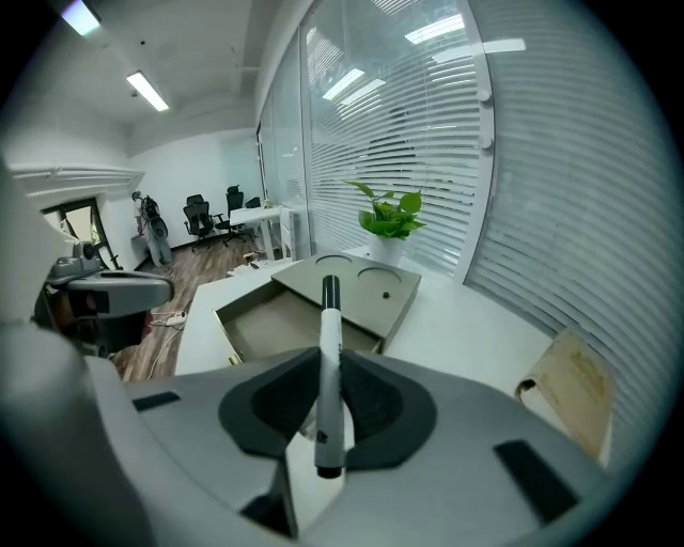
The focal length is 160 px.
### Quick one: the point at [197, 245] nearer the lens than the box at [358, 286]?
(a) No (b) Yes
a

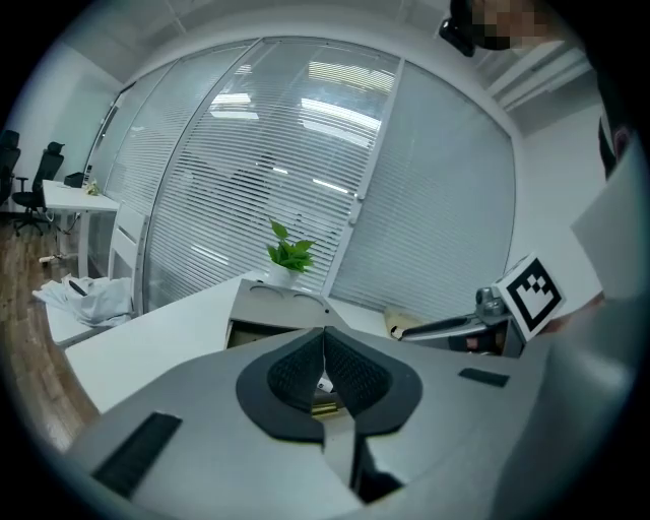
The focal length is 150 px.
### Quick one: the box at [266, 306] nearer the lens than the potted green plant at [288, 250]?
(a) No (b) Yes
b

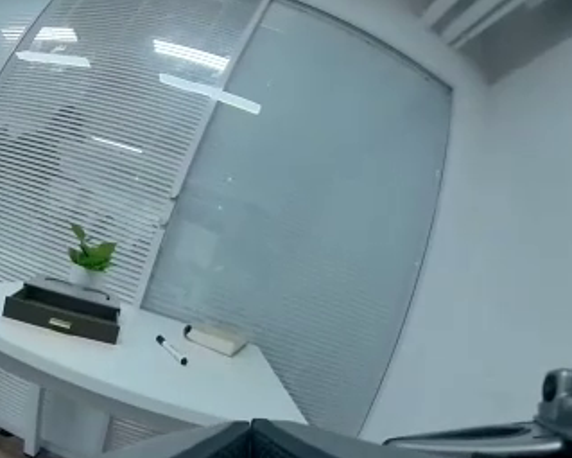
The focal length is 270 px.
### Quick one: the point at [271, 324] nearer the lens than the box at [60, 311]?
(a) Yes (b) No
b

